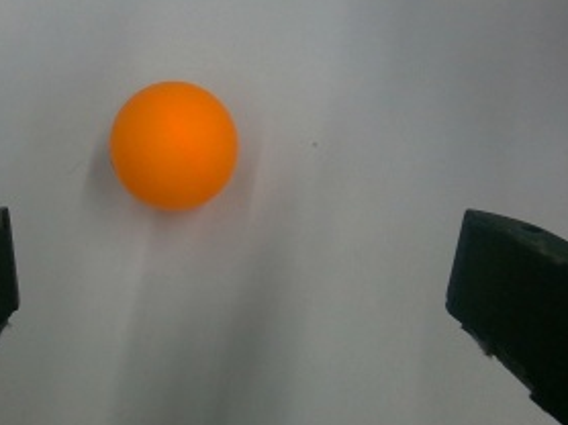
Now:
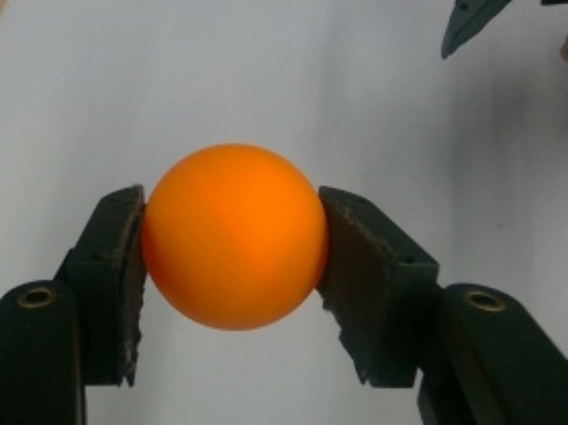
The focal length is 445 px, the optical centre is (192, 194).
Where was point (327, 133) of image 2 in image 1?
[418, 39]
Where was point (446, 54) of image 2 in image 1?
moved
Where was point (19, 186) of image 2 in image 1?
out of view
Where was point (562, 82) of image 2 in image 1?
out of view
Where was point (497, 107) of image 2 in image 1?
out of view
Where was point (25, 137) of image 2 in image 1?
out of view
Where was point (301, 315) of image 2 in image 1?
[363, 361]
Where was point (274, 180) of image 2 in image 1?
moved
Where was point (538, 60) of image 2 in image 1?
out of view
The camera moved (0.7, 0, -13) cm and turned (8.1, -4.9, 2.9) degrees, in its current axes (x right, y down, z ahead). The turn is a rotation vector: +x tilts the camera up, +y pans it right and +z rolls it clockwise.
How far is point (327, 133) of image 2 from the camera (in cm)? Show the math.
Same point in image 1: (418, 39)
Lens distortion: small
Without the rotation = (418, 39) rotated by (-8.1, 4.9, -2.9) degrees = (451, 89)
Disparity in x = 451 - 327 = 124 px
Pixels from centre = 451 - 192 = 259 px
Depth = (focal length · move right - pixels from centre · move ahead) / disparity = (445 · 0.7 - 259 · (-13)) / 124 = (311.5 - (-3367)) / 124 = 3678.5 / 124 = 29.7 cm
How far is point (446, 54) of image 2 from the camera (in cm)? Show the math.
Same point in image 1: it moved, so can't triangulate
Estimated depth ≈ 19.8 cm
